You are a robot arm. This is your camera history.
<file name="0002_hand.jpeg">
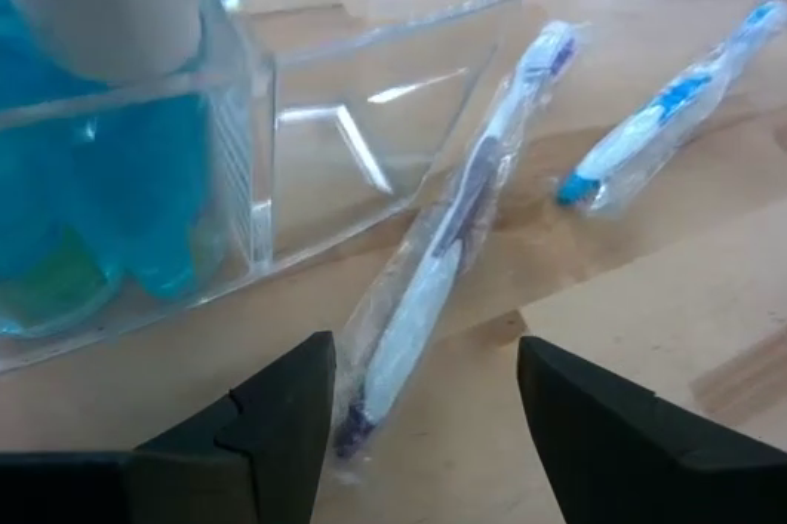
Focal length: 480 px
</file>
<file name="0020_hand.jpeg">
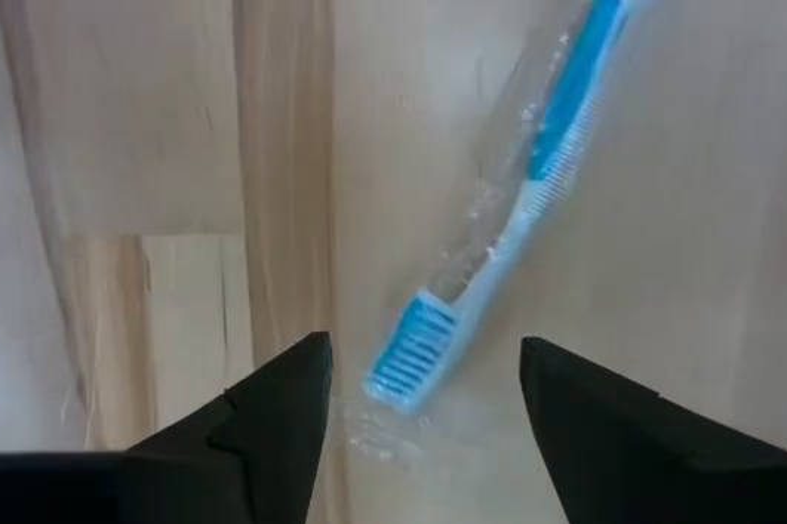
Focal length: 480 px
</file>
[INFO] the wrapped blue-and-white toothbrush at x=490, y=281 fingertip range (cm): 2.3
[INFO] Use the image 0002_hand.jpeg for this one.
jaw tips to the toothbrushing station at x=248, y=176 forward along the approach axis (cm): 5.4
